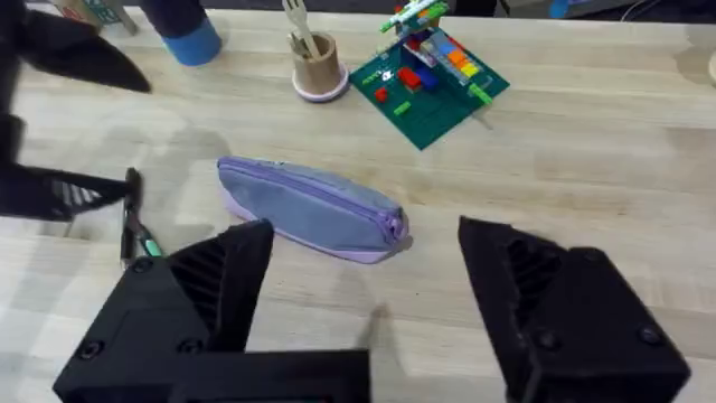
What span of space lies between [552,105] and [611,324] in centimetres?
49.1

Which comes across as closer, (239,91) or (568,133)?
(568,133)

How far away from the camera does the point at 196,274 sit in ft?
0.458

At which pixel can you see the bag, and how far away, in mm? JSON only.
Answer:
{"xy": [308, 207], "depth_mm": 417}

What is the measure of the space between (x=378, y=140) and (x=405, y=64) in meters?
0.128

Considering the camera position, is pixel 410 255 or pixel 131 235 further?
pixel 131 235

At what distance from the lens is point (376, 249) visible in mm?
443

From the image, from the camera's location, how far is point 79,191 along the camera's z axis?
0.375m

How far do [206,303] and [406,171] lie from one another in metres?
0.407

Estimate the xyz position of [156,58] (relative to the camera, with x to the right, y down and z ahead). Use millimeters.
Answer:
(-323, -214, 637)

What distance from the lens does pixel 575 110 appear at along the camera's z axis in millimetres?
532

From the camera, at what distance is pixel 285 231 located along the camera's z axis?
0.468 m

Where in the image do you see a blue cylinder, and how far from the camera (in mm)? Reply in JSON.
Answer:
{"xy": [184, 33], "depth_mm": 570}

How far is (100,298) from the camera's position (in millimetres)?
481

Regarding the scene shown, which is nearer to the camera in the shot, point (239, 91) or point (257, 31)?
point (239, 91)

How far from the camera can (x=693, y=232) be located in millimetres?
453

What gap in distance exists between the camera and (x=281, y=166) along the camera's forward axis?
427mm

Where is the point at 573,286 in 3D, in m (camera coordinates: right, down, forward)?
(0.063, 0.027, 0.122)

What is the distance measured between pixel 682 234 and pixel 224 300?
0.514 m

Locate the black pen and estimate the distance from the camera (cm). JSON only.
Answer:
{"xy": [132, 208], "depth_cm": 52.3}
